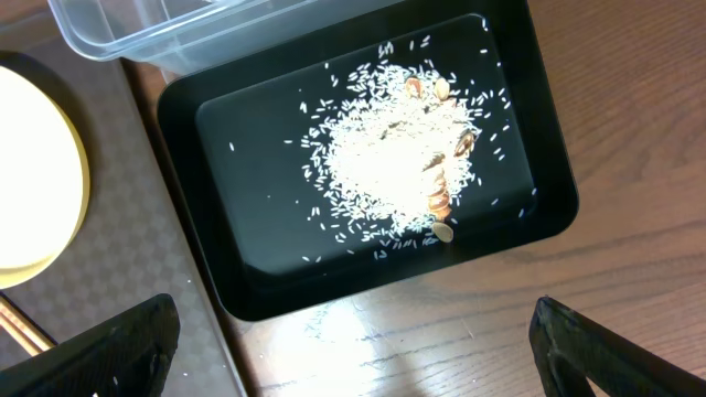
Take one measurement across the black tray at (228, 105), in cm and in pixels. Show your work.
Real size ~ 27.5 cm
Opposite edges: (187, 204), (551, 97)
Apparent size = sqrt((551 - 187)**2 + (204 - 97)**2) = 379 px
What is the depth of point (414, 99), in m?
0.285
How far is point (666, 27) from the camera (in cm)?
27.6
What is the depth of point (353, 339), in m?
0.310
